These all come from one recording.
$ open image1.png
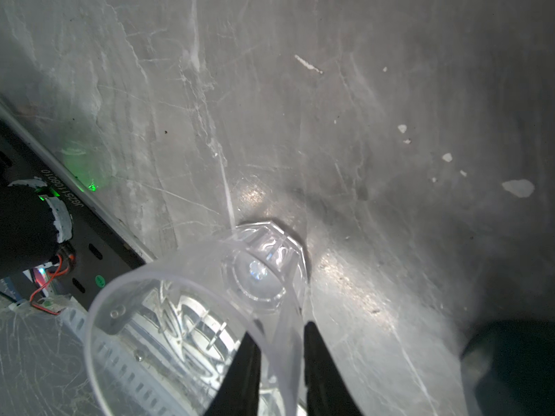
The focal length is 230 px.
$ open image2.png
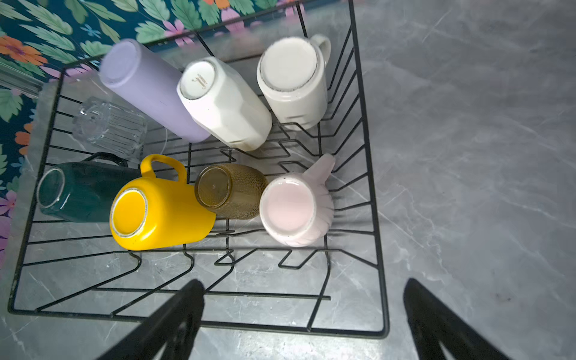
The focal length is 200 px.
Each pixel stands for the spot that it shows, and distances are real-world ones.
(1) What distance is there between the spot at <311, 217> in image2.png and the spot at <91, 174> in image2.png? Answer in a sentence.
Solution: I'd say 293 mm.
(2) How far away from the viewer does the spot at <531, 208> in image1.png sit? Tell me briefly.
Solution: Roughly 118 mm from the viewpoint.
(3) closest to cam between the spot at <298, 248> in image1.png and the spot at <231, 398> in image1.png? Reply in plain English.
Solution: The spot at <231, 398> in image1.png, by the look of it.
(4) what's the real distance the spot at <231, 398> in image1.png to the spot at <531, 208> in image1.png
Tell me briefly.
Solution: ~157 mm
